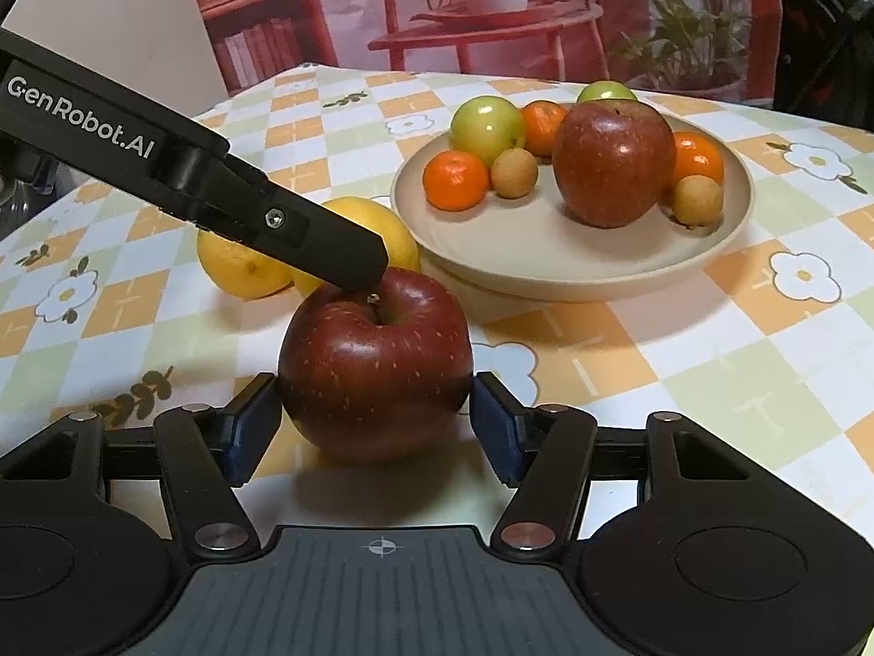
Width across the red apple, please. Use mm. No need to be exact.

52 millimeters.

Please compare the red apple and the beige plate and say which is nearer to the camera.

The red apple.

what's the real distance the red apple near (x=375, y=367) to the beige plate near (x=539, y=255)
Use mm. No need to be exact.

146 millimeters.

